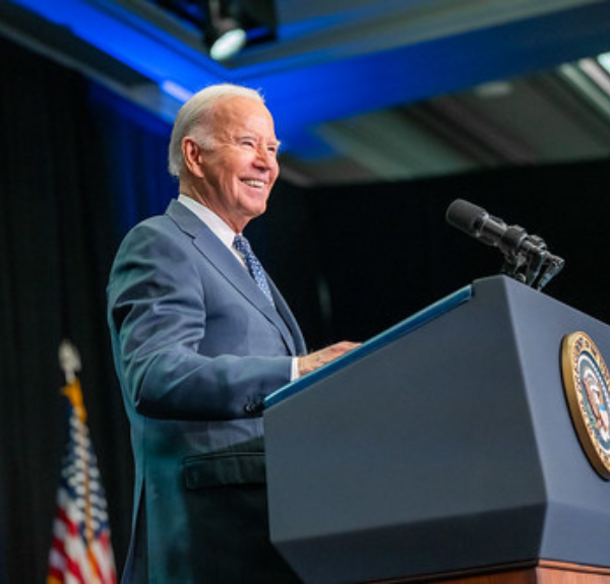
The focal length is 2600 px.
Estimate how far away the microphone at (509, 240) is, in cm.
393.8
